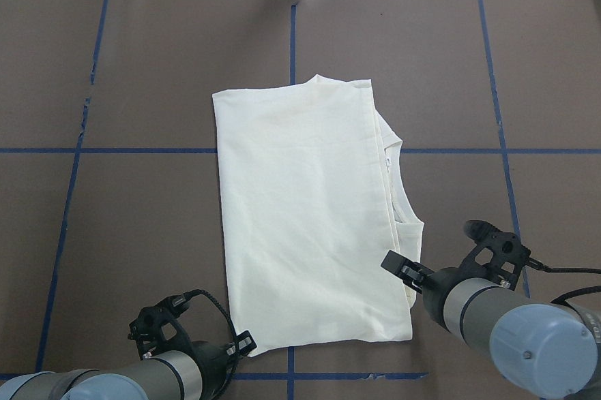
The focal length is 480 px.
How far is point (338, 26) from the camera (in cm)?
100.5
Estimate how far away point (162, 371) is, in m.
0.515
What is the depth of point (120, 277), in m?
0.811
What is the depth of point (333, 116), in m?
0.923
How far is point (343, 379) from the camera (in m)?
0.758
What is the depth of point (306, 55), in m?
0.978
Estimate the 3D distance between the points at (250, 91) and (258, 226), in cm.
26.8
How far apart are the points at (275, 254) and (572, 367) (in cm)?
49.9
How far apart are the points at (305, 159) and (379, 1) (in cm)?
41.5
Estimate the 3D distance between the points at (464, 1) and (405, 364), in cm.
76.7
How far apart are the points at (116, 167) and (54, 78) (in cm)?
24.1
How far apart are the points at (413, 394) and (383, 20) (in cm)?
74.3
